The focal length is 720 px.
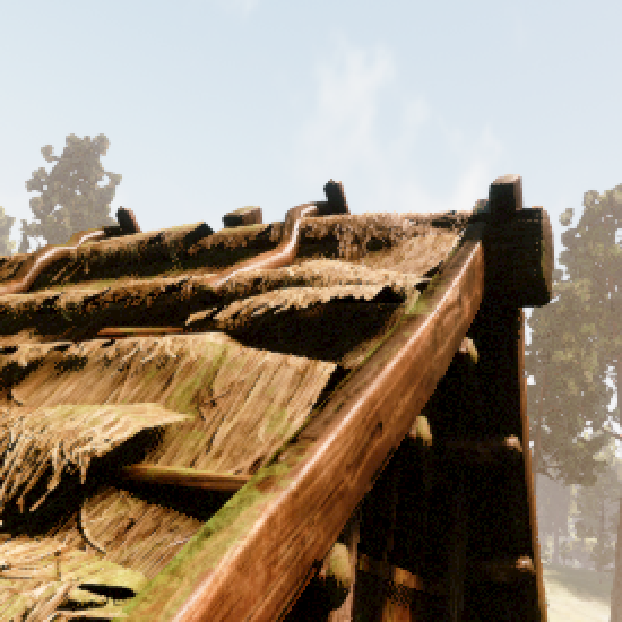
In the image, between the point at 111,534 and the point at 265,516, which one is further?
the point at 111,534

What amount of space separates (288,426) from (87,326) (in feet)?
7.19

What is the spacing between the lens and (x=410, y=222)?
495cm

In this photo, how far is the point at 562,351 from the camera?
173 feet

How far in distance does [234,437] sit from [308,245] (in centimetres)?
279

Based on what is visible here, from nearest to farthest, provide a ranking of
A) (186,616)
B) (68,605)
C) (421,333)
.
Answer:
(186,616) < (68,605) < (421,333)

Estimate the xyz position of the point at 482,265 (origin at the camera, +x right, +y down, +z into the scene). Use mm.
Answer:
(1121, -280, 4590)

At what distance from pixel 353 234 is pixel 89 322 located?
1.72 meters

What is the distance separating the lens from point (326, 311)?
3743 mm

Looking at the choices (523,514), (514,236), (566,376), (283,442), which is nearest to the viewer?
(283,442)

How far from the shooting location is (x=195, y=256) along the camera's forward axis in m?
5.60

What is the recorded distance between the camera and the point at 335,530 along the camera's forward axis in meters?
2.34

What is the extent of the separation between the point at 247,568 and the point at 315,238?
11.6ft

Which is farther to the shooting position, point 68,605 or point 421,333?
point 421,333

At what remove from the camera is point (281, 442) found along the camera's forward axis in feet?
8.28

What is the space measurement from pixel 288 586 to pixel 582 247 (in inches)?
2573

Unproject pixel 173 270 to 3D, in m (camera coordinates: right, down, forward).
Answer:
(-0.94, -0.26, 5.50)

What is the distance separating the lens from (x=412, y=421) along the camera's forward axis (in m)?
3.09

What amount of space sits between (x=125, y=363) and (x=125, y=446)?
1.86 ft

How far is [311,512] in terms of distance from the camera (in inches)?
86.8

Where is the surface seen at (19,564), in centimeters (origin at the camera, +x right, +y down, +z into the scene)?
(-73, 66, 193)

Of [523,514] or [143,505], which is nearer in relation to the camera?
[143,505]

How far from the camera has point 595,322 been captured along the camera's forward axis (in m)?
58.9
